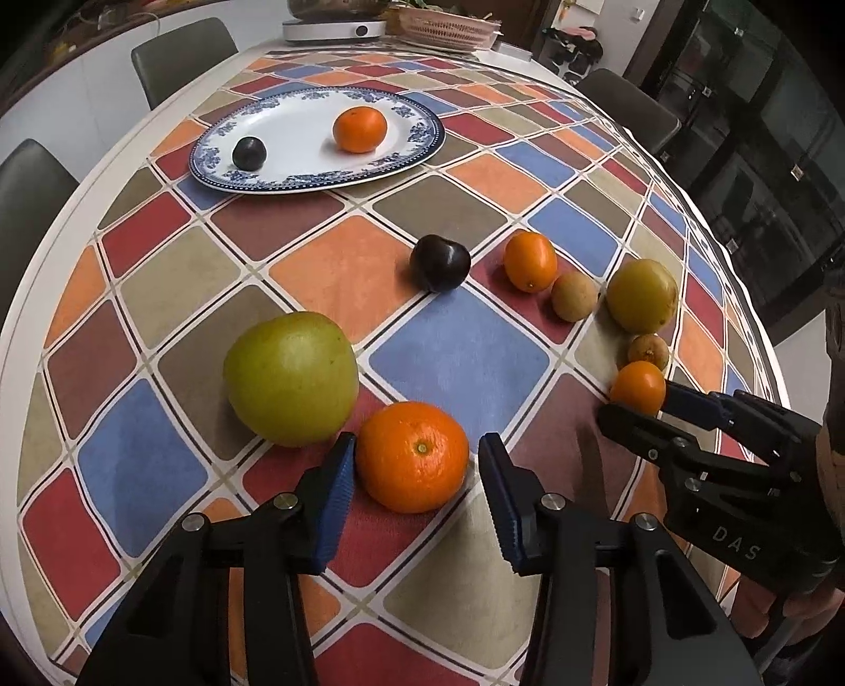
Of the round orange mandarin and the blue-patterned white plate, the one with the larger depth is the blue-patterned white plate.
For the round orange mandarin, the width is 1.5 inches.
